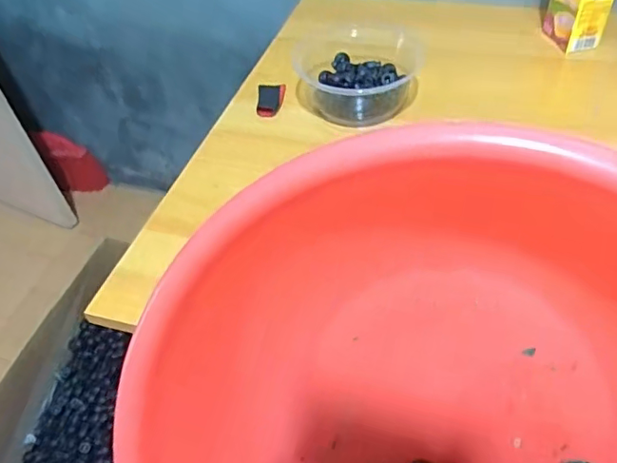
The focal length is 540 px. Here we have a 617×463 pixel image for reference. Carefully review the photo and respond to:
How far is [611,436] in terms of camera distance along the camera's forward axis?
336 mm

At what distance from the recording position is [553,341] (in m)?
0.34

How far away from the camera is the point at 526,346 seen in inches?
13.64

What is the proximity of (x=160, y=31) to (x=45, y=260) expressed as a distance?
57.5cm

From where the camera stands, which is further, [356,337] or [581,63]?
[581,63]

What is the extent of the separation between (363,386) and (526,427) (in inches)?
4.27

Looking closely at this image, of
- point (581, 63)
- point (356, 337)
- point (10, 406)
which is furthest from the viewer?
point (10, 406)

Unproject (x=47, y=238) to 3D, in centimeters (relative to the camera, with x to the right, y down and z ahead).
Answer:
(-59.5, 1.5, 124.4)

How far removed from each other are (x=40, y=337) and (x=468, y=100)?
0.68 m

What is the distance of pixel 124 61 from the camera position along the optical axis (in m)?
1.02

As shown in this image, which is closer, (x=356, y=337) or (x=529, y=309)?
(x=529, y=309)

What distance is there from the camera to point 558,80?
0.67 m

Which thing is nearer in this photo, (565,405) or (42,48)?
(565,405)

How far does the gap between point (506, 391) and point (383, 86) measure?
1.060 feet

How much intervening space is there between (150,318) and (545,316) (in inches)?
9.32

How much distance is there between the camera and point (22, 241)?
1.24m

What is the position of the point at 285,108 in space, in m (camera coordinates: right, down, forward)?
(-0.026, -0.138, 0.608)

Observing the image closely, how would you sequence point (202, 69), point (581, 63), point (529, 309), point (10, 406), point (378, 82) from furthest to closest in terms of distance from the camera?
point (202, 69)
point (10, 406)
point (581, 63)
point (378, 82)
point (529, 309)

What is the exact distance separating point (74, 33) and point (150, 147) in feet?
0.86

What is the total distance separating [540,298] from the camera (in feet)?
1.09

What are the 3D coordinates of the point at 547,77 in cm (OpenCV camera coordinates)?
(30.0, -19.4, 67.5)

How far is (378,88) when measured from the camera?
21.75 inches

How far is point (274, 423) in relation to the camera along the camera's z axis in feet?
1.26
